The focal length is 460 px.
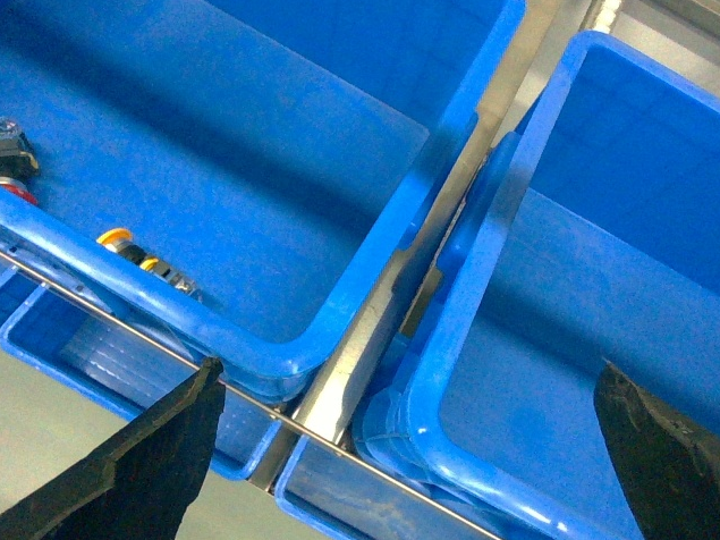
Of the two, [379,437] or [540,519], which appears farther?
[379,437]

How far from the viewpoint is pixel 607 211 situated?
448 millimetres

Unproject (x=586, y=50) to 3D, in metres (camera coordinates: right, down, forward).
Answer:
(0.159, -0.154, 0.315)

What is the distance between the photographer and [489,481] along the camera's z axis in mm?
184

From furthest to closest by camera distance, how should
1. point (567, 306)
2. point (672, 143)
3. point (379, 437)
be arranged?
1. point (567, 306)
2. point (672, 143)
3. point (379, 437)

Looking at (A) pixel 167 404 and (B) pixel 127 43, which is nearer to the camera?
(A) pixel 167 404

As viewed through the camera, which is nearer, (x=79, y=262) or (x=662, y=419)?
(x=662, y=419)

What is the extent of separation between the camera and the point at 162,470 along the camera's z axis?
0.076 meters

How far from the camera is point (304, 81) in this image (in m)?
0.452

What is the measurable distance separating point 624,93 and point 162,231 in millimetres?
379

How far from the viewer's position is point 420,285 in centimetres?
37.1

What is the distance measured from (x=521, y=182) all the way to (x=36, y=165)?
36.9 centimetres

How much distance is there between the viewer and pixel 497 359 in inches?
15.65

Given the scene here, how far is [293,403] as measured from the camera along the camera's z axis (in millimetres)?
319

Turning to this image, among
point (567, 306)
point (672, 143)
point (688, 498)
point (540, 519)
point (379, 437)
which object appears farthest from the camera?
point (567, 306)

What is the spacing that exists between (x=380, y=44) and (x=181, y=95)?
0.188 metres

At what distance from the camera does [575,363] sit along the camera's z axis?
0.412m

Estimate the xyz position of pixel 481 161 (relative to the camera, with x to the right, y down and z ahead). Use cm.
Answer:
(11.5, -10.3, 43.1)

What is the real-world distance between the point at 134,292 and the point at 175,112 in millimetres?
285

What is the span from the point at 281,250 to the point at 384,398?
0.544 ft

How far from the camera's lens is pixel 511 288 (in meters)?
0.425

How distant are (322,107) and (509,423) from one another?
33.9cm

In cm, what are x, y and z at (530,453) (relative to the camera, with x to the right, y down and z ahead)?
(14.3, 15.4, 37.3)
